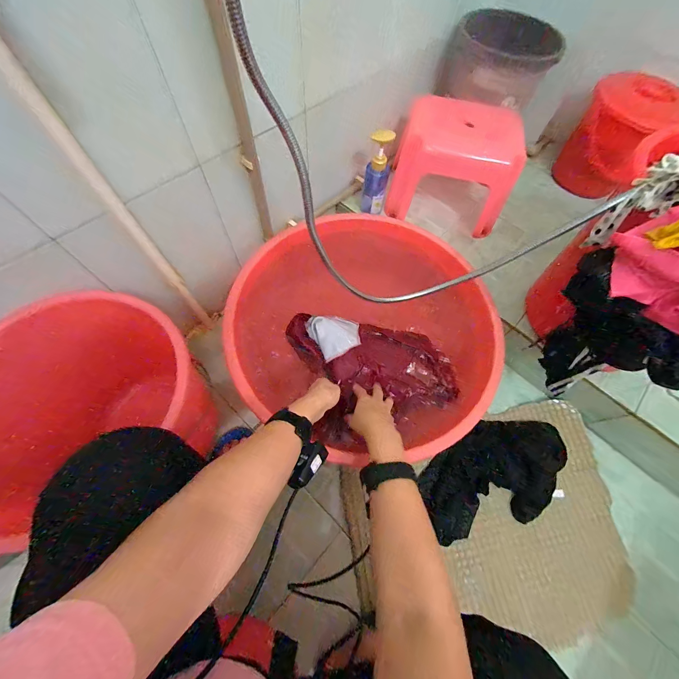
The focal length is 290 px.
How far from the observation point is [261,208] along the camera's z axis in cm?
65.0

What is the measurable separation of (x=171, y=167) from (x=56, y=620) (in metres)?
0.55

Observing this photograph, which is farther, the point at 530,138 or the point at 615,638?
the point at 530,138

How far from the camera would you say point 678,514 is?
683 millimetres

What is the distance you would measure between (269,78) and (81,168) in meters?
0.33

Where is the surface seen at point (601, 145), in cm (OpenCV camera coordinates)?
(69.7, -51.6, 78.4)

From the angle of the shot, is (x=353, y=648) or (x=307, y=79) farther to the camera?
(x=307, y=79)

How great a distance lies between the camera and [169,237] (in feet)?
1.82

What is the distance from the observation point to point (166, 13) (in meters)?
0.36

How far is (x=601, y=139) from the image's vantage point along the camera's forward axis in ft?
2.56

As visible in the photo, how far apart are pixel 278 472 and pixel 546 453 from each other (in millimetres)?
668

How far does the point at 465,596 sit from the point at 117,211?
3.043 ft

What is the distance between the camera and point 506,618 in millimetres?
566

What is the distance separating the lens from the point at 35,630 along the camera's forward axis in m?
0.16

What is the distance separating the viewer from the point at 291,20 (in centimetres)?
46.2

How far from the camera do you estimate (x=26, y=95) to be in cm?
30.6

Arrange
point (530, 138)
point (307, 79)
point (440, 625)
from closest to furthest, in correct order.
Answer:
point (440, 625), point (307, 79), point (530, 138)

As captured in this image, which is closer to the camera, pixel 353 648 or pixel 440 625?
pixel 440 625

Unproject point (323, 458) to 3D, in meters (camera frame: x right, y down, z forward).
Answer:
(-0.024, 0.177, 0.437)

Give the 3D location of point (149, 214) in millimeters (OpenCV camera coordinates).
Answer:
(-320, -211, 496)

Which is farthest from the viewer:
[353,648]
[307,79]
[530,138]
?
[530,138]

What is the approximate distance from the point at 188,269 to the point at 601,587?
105.1cm

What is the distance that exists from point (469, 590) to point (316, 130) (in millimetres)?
977
